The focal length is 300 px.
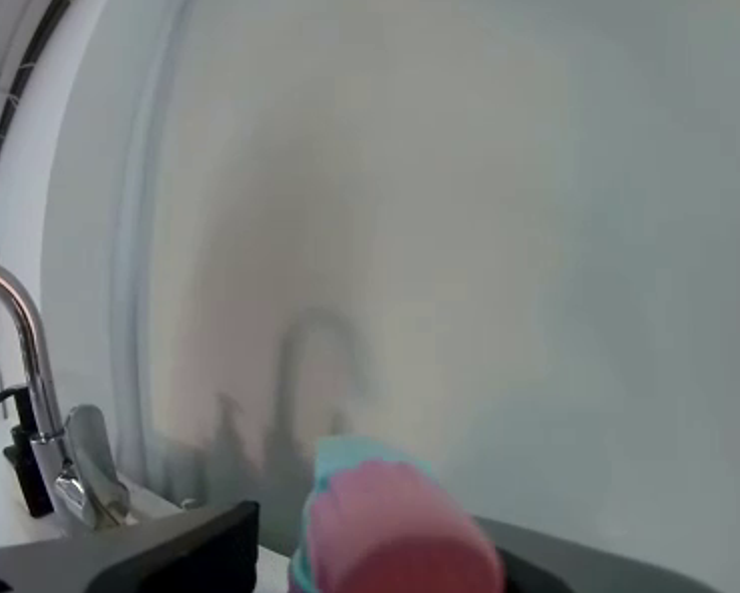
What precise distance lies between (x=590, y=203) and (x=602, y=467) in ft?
0.760

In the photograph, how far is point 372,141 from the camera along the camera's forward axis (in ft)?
1.037

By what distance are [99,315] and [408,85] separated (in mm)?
575

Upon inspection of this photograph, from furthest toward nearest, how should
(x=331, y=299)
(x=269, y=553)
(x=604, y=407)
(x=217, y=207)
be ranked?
(x=217, y=207), (x=331, y=299), (x=604, y=407), (x=269, y=553)

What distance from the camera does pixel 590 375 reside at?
0.226 metres

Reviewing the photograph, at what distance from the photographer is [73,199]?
37.4 cm

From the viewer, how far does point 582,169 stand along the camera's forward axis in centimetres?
24.6

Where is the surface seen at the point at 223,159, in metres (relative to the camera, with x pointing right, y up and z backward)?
(-0.200, 0.202, -0.394)

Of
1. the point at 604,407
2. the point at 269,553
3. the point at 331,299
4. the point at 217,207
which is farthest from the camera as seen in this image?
the point at 217,207

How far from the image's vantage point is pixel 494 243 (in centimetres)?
26.6

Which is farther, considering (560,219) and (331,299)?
(331,299)

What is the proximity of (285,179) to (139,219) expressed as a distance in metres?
0.336

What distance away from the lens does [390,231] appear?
0.299 m

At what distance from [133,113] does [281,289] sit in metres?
0.533

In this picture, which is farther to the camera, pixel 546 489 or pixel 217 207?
pixel 217 207

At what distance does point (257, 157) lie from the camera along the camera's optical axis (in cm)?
37.0

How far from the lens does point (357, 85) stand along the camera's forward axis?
0.330 meters

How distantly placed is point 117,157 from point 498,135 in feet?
2.026

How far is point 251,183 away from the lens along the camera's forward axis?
368mm

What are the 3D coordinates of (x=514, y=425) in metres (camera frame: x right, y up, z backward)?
(0.131, -0.110, -0.241)

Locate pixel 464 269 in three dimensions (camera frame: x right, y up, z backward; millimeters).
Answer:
(84, 25, -273)

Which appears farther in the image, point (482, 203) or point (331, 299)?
point (331, 299)

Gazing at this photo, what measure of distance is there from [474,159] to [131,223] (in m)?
0.565
